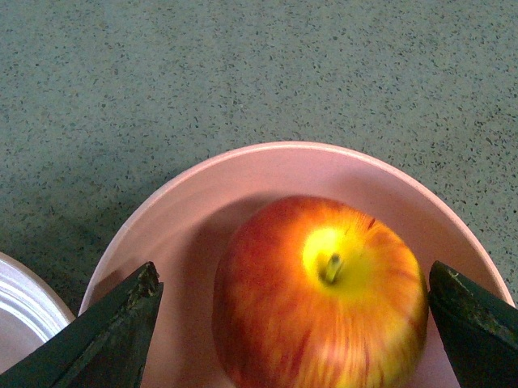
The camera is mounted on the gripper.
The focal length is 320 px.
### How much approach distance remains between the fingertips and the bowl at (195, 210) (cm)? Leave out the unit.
3

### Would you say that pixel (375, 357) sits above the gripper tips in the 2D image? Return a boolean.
False

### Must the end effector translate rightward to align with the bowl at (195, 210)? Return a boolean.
False

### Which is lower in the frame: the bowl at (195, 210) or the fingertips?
The fingertips

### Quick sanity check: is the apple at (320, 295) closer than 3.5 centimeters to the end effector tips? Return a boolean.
True

